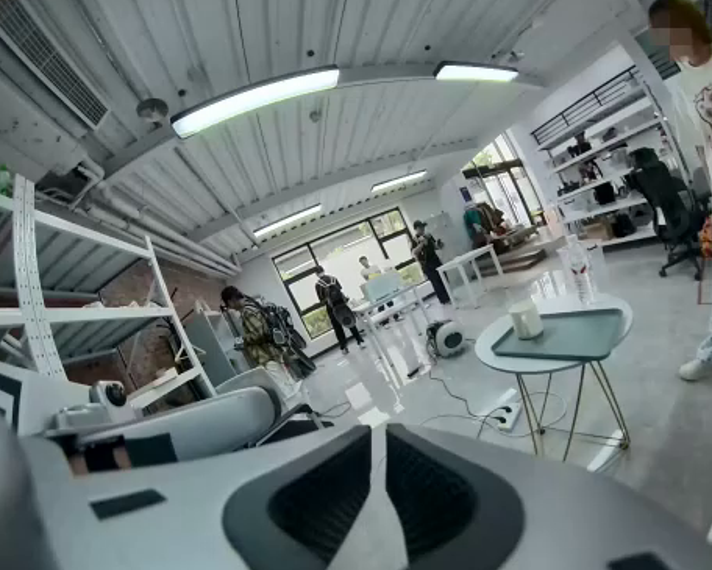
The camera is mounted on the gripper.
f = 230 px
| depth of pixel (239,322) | 2.58m |
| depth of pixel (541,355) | 0.46m |
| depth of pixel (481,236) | 5.06m |
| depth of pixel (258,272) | 4.78m |
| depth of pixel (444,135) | 3.73m |
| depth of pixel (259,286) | 4.76m |
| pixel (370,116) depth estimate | 2.66m |
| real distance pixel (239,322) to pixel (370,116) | 2.94m |
